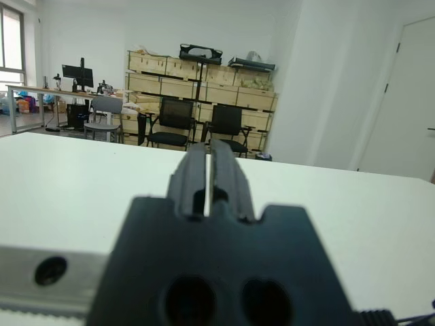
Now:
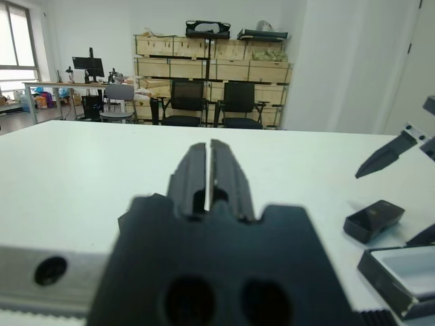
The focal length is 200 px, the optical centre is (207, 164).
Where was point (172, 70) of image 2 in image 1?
[163, 88]
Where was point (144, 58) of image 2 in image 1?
[136, 73]
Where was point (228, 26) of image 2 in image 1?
[220, 53]
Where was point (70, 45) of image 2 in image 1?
[61, 53]
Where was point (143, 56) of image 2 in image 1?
[135, 71]
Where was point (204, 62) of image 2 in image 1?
[195, 83]
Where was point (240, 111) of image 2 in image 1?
[227, 133]
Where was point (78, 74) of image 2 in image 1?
[66, 82]
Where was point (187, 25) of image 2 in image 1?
[182, 48]
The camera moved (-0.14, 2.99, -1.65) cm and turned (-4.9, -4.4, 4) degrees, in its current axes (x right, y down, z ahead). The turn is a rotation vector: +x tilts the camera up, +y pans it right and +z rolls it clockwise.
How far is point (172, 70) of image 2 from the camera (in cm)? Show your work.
Match in image 1: (163, 88)
Lens distortion: small
With the camera's turn undone = (163, 88) rotated by (4.9, 4.4, -4) degrees = (172, 72)
Disparity in y = 72 − 70 = 2 px, too small to triangulate
Depth ≈ 289.2 cm
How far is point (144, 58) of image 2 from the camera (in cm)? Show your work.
Match in image 1: (136, 73)
Lens distortion: small
With the camera's turn undone = (136, 73) rotated by (4.9, 4.4, -4) degrees = (143, 59)
Disparity in x = 143 − 144 = -1 px, too small to triangulate
Depth ≈ 290.0 cm
